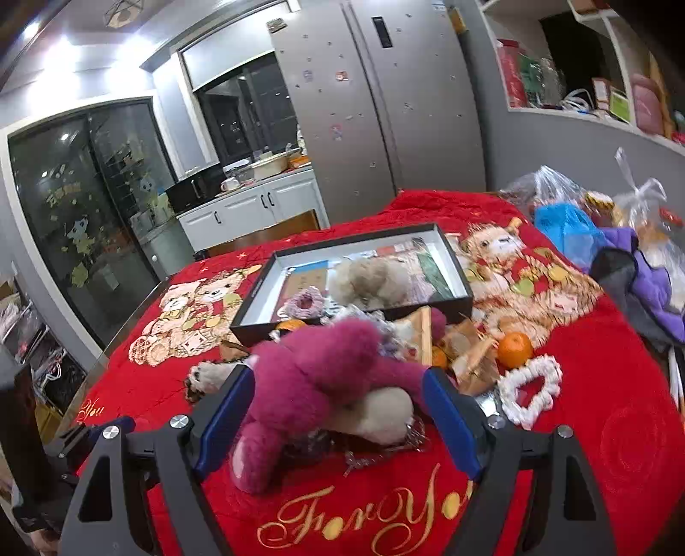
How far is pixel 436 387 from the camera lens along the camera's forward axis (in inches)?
3.79

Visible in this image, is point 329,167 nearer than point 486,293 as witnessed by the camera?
No

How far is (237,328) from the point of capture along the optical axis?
335 mm

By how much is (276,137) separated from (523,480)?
240.6cm

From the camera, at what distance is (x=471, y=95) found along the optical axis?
34.28 inches

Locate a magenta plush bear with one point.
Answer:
(321,380)

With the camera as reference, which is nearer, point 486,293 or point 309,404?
point 309,404

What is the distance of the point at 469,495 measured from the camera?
13.8cm

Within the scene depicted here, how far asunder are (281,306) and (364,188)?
3.501 feet

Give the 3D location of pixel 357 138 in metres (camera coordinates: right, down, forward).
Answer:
(0.100, -0.763, 1.114)

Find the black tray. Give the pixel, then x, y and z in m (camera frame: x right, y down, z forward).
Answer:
(252, 308), at (-0.132, 0.020, 0.398)

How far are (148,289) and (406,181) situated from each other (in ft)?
6.572

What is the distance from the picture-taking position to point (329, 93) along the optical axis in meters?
0.979

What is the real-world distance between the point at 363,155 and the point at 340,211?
0.333m

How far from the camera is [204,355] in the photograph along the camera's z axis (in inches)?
14.30

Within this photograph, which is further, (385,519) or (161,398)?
(161,398)

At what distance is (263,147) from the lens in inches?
78.38

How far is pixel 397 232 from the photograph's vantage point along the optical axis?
0.446 m

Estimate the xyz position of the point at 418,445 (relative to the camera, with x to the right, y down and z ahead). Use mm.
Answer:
(68, 125, 187)
